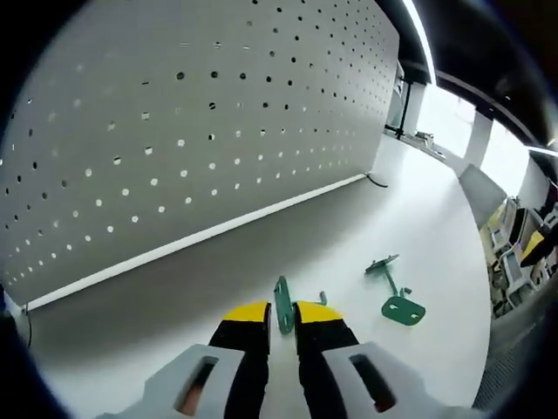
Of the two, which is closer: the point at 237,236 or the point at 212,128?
the point at 212,128

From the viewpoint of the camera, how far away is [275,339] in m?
0.11

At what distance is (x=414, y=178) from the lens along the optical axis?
470mm

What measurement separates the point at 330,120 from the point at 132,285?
0.944ft

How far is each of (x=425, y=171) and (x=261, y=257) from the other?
2.669 feet

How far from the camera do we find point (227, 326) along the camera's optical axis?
2.90 inches

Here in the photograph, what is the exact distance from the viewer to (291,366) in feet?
0.31

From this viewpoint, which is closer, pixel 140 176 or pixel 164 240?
pixel 140 176

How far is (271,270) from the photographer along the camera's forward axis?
163mm

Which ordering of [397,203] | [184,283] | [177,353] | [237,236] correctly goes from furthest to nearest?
[397,203]
[237,236]
[184,283]
[177,353]

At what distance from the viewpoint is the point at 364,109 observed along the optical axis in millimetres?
245

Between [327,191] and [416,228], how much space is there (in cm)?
16.8

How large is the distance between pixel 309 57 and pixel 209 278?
0.23 m

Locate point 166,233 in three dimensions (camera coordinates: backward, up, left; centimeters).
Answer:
(-14.7, -1.7, 10.6)

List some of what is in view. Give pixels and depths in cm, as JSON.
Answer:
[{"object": "perforated mounting plate", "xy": [174, 131], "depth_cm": 10.8}, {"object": "white table", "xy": [436, 236], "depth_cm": 23.5}]

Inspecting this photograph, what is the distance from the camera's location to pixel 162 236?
146mm

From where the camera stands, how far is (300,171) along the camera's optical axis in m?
0.23

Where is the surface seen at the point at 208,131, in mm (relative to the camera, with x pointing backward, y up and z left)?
(-127, 66, 56)
